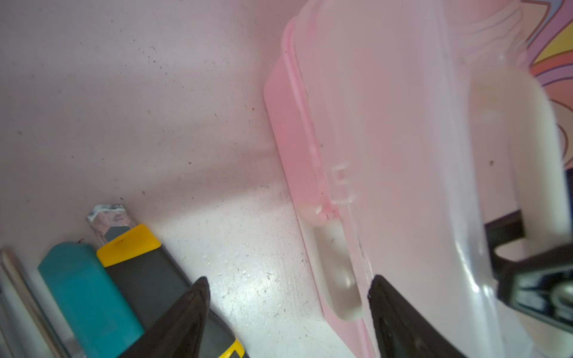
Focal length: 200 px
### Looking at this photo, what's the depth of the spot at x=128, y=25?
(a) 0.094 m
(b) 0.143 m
b

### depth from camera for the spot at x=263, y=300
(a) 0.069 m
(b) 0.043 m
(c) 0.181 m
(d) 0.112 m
c

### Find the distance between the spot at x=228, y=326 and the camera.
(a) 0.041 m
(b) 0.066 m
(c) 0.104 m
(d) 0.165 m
d

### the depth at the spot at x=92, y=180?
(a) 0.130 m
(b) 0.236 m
a

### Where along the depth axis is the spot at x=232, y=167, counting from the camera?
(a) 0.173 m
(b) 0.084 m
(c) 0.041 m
a

